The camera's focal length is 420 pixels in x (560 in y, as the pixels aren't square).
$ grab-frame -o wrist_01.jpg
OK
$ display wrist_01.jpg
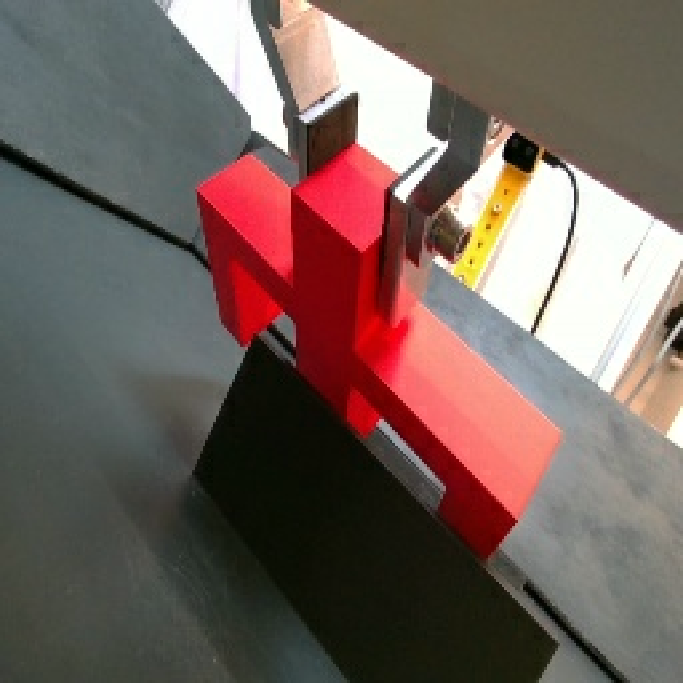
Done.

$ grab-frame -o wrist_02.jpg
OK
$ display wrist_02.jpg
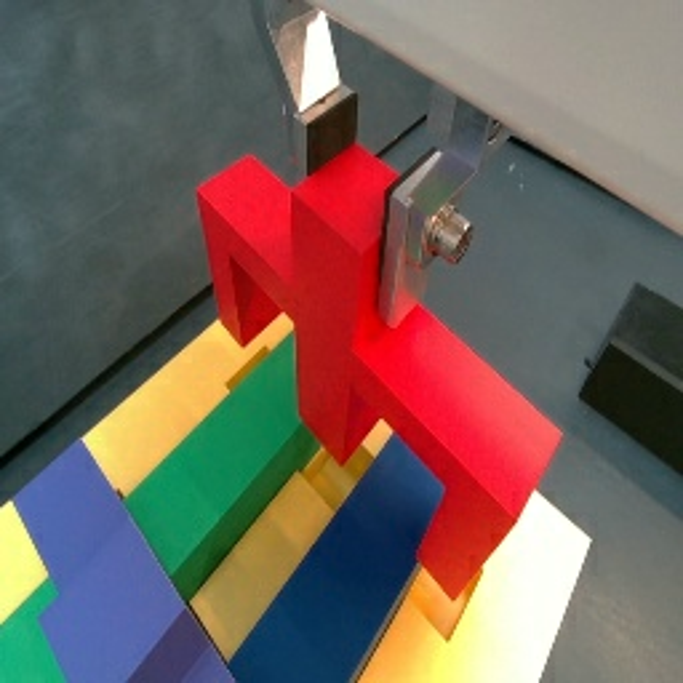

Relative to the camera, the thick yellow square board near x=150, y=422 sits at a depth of two hundred thirty-eight millimetres.
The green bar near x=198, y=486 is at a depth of one hundred ninety millimetres.
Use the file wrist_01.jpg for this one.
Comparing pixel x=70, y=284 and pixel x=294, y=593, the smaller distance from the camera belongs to pixel x=294, y=593.
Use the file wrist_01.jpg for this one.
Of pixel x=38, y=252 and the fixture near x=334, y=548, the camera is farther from pixel x=38, y=252.
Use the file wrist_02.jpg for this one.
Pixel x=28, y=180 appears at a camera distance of two hundred ninety-one millimetres.
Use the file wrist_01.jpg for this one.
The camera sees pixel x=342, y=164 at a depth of one hundred thirty-seven millimetres.
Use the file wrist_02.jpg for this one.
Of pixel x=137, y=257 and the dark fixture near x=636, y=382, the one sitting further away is pixel x=137, y=257.
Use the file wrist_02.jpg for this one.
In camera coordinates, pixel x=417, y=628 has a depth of one hundred eighty-eight millimetres.
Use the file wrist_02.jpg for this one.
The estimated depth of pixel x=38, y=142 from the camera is two hundred ninety-five millimetres.
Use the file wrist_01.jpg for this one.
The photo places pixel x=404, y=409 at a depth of one hundred thirty-two millimetres.
